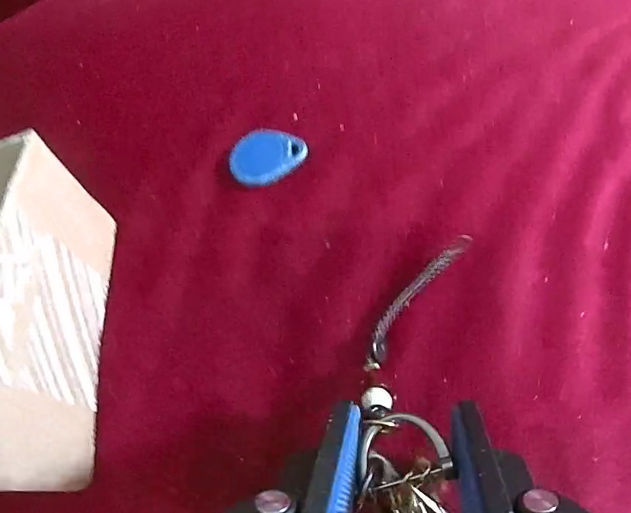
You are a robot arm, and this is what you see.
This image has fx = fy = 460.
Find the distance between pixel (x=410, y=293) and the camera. 16.3 centimetres.
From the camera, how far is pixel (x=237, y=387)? 16.1 centimetres.
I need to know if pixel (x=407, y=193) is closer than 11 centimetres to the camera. No.
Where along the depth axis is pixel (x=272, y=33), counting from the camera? 23.5 centimetres.
